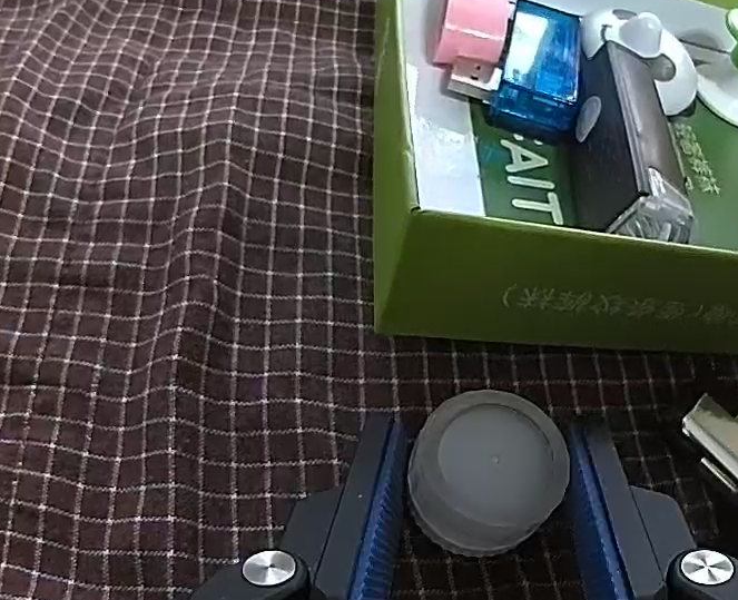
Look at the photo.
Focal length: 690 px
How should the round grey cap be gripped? Squeeze gently on opposite sides.
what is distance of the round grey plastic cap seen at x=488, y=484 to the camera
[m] 0.112
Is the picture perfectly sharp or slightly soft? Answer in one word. Soft
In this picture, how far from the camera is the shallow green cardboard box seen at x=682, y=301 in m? 0.125
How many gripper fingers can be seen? Two gripper fingers can be seen.
